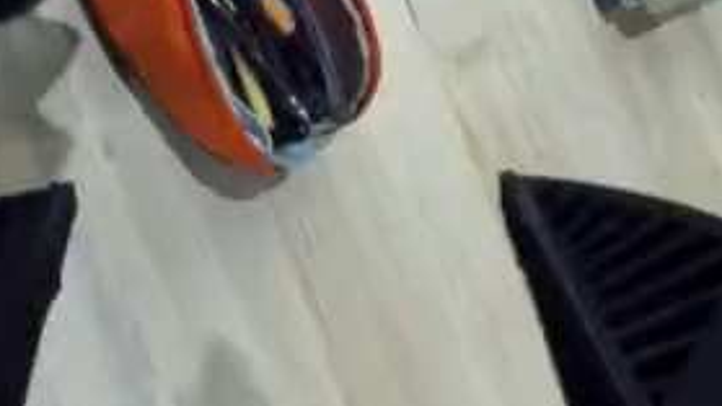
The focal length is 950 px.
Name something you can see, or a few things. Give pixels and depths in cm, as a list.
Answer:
- bag [252, 6]: 51.5 cm

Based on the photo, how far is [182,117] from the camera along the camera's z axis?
19.78 inches

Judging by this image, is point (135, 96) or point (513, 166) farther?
point (513, 166)

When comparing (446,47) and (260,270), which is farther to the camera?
(446,47)

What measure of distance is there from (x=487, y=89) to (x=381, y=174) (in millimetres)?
97

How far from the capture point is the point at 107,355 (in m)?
0.496

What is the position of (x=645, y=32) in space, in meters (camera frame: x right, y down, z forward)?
(0.197, -0.120, 0.670)

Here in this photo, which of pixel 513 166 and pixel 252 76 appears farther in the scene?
pixel 513 166

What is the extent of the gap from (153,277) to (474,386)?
0.203 m

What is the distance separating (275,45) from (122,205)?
0.122m

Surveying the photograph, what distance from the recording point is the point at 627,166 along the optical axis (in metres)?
0.650

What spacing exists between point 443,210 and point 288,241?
10.3 centimetres

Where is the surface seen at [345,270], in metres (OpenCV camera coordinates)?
(-0.010, 0.039, 0.556)

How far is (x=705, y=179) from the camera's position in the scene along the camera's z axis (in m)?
0.676

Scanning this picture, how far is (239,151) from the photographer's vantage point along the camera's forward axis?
0.503 m

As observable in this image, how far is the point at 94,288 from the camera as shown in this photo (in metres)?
0.497

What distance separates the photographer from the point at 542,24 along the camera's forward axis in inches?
25.08

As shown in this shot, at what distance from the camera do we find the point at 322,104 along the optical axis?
51.7 cm
